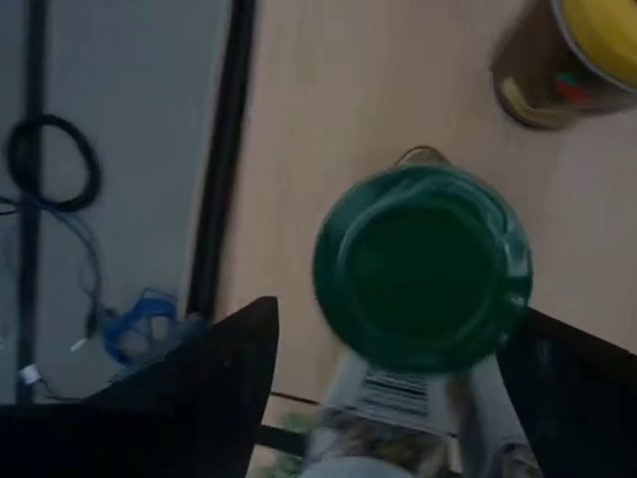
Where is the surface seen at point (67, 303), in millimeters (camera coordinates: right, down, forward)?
(-789, 203, 1398)

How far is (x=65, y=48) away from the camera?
1.243m

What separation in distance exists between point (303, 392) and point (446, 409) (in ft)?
0.300

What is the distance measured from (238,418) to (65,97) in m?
1.450

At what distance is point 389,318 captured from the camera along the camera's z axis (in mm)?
78

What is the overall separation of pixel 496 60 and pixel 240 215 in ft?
0.428

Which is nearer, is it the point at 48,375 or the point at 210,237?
the point at 210,237

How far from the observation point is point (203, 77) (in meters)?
1.156

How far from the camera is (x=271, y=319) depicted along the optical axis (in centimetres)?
9.7

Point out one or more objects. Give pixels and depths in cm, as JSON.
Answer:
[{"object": "green-lidded jar", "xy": [421, 266], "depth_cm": 7.6}]

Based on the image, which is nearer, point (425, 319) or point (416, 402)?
point (425, 319)

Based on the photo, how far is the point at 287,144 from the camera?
197 millimetres

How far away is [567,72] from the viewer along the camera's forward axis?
97 millimetres

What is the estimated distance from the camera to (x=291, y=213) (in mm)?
199

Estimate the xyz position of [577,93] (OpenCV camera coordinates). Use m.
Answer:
(0.065, -0.036, 0.103)

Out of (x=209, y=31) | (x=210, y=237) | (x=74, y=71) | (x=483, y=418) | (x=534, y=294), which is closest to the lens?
(x=483, y=418)

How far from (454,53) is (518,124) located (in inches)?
1.48

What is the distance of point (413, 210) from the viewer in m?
0.074
